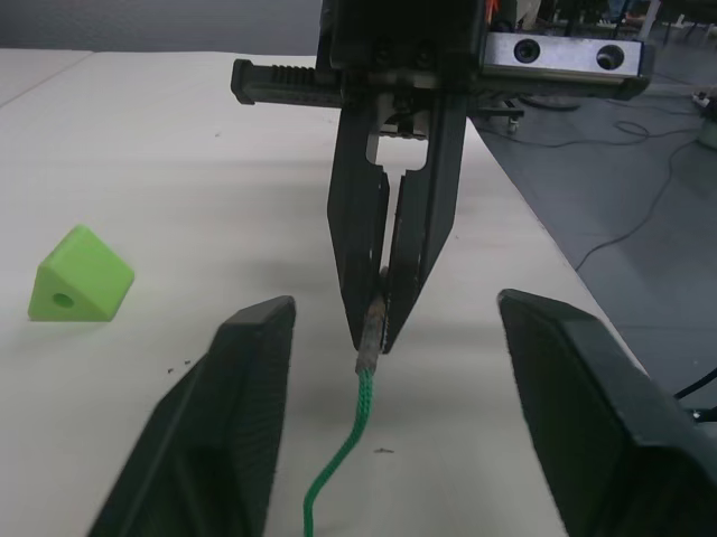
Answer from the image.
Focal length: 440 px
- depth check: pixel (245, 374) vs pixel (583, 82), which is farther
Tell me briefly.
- Pixel (583, 82) is the more distant one.
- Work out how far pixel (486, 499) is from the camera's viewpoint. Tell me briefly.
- Somewhere near 12.3cm.
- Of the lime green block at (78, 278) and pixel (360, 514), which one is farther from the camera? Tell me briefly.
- The lime green block at (78, 278) is farther.
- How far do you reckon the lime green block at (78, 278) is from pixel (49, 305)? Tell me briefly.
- Approximately 1.7cm.
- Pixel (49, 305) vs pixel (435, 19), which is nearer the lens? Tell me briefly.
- The nearer one is pixel (435, 19).
